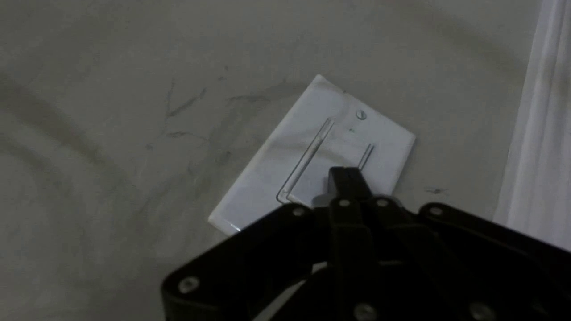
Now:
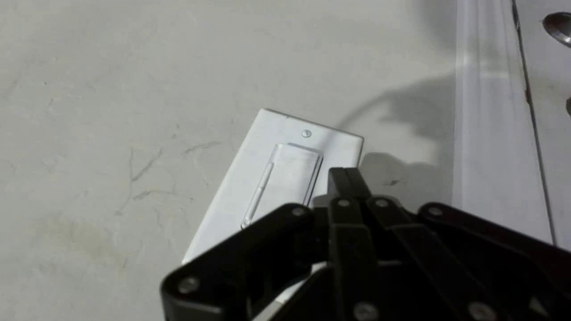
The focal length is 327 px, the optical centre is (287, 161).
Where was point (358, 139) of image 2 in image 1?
[412, 135]
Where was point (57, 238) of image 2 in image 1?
[77, 157]
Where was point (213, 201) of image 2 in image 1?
[251, 161]
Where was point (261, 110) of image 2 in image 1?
[318, 76]
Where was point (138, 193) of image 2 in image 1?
[172, 130]
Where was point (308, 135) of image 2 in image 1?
[362, 117]
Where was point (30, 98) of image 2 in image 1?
out of view
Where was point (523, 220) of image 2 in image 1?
hidden
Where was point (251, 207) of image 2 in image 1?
[291, 180]
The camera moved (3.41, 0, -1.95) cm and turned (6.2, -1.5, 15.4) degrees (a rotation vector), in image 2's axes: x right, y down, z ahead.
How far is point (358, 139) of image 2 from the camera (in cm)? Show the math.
In image 1: (412, 135)
Lens distortion: small
Without the rotation = (412, 135) rotated by (-6.2, 1.5, -15.4) degrees = (414, 136)
Shift in x = 414 - 358 = 56 px
Pixels from centre = 414 - 287 = 127 px
Depth = (focal length * move right - pixels from centre * move ahead) / shift = (327 * 3.41 - 127 * (-1.95)) / 56 = (1115.07 - (-247.65)) / 56 = 1362.72 / 56 = 24.3 cm
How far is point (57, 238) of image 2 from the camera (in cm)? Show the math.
In image 1: (77, 157)
Lens distortion: small
Without the rotation = (77, 157) rotated by (-6.2, 1.5, -15.4) degrees = (97, 247)
Shift in x = 97 - 57 = 40 px
Pixels from centre = 97 - 287 = -190 px
Depth = (focal length * move right - pixels from centre * move ahead) / shift = (327 * 3.41 - (-190) * (-1.95)) / 40 = (1115.07 - 370.5) / 40 = 744.57 / 40 = 18.6 cm
